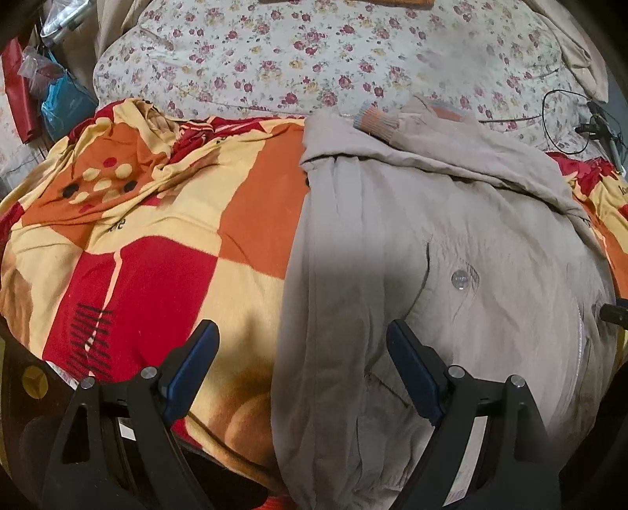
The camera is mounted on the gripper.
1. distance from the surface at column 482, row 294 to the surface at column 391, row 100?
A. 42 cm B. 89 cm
A. 42 cm
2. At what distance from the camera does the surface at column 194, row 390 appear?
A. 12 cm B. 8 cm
B. 8 cm
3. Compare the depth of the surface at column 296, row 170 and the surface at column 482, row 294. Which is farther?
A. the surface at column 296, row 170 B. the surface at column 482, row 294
A. the surface at column 296, row 170
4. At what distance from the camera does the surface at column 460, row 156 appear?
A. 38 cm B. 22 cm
B. 22 cm
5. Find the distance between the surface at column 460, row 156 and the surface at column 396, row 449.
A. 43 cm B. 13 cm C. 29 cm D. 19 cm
C. 29 cm
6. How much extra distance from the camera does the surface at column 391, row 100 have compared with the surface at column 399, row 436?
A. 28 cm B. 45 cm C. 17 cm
A. 28 cm
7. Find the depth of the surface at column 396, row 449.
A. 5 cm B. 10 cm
B. 10 cm
